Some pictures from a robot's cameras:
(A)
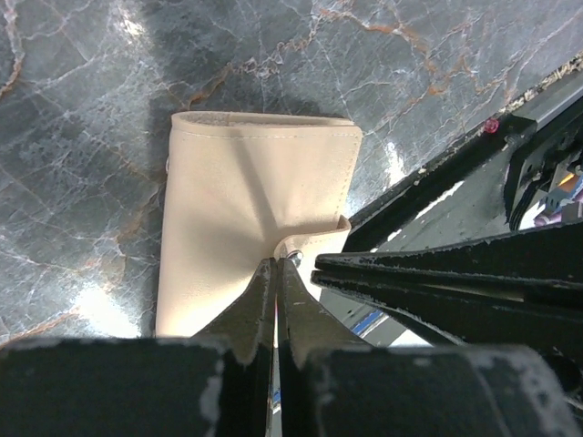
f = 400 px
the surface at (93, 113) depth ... 10.5 centimeters
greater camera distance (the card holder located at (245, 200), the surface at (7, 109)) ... The card holder located at (245, 200)
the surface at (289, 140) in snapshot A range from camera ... 13.5 centimeters
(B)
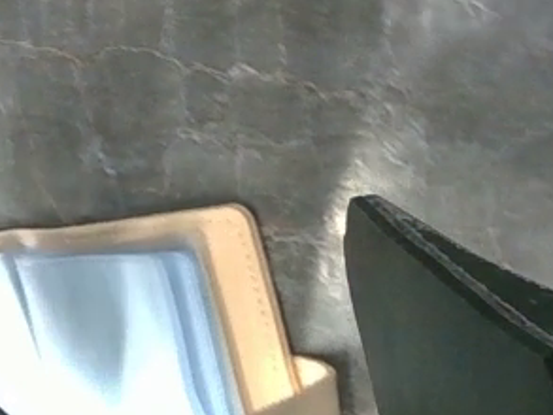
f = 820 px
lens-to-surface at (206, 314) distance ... 21.6 centimeters
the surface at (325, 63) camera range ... 18.3 centimeters
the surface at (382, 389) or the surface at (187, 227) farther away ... The surface at (187, 227)
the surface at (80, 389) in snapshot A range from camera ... 3.0 centimeters
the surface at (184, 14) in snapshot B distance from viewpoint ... 19.5 centimeters
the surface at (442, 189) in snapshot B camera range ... 18.1 centimeters
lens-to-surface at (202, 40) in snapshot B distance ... 19.5 centimeters
